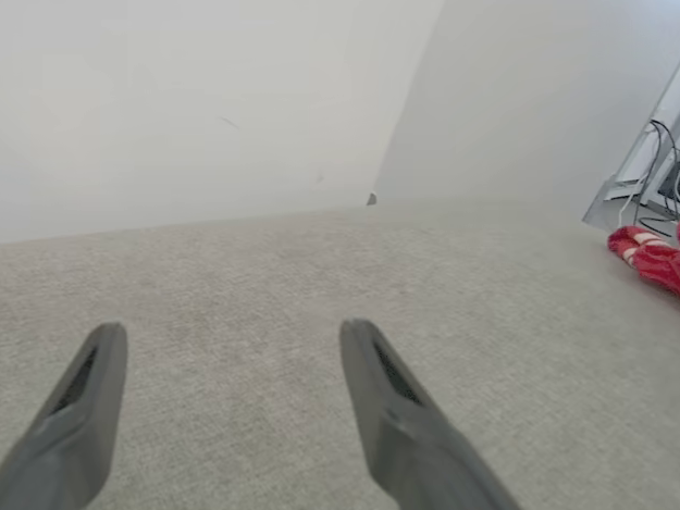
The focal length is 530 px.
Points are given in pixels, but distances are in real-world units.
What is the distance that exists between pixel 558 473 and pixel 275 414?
108mm

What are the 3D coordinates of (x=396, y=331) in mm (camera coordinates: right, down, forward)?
(26, 36, 258)

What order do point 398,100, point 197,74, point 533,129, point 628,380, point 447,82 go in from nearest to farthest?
point 628,380, point 197,74, point 398,100, point 447,82, point 533,129

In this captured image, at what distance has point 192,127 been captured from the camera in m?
0.477

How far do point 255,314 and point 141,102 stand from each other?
276 mm

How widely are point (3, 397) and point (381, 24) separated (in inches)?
21.52

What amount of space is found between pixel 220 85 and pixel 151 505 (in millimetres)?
410

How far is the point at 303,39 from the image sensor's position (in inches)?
20.64

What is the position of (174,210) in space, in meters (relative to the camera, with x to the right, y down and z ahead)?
(-0.159, -0.045, 0.503)

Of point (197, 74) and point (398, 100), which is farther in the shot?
point (398, 100)

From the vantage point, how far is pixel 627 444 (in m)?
0.240

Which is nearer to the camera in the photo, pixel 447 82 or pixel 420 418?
pixel 420 418

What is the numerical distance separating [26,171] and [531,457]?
0.383 metres

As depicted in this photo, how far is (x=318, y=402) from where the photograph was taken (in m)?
0.197

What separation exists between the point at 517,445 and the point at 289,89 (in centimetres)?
42.1

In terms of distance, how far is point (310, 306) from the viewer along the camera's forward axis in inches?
10.11

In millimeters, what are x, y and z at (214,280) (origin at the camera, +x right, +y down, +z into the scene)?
(-61, 12, 257)

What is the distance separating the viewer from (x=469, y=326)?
285 millimetres

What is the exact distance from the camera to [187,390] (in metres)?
0.181

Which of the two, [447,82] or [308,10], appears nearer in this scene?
[308,10]

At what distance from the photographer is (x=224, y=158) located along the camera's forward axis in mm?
519

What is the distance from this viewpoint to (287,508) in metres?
0.153

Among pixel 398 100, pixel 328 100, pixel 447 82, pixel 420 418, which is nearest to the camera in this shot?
pixel 420 418
